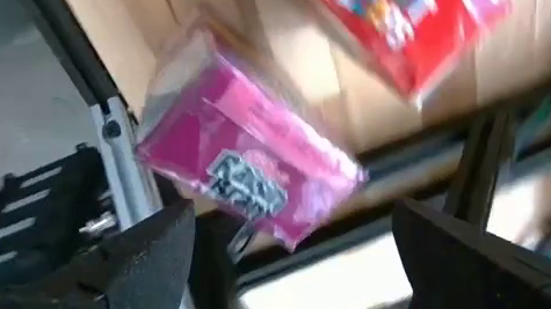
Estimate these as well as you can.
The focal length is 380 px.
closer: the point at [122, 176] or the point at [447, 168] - the point at [122, 176]
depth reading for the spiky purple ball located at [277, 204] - not visible
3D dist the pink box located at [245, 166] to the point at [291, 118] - 2.0 cm
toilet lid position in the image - no toilet lid in view
